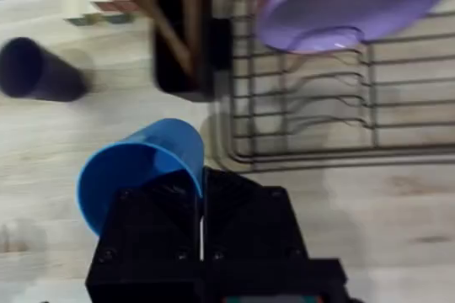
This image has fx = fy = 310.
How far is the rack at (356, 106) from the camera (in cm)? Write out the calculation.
Real span ≈ 17.4 cm
Opposite edges: (336, 28), (336, 166)
Span in pixels = 166 − 28 = 138 px
Distance = focal length × real span ÷ span in pixels = 310 × 17.4 ÷ 138 = 39.1 cm
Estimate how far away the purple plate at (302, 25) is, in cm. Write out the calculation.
Real span ≈ 17.0 cm
Opposite edges: (256, 26), (405, 26)
Span in pixels = 405 − 256 = 149 px
Distance = focal length × real span ÷ span in pixels = 310 × 17.0 ÷ 149 = 35.4 cm
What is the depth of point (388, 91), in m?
0.396
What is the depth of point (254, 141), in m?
0.426
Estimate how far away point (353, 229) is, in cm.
40.3
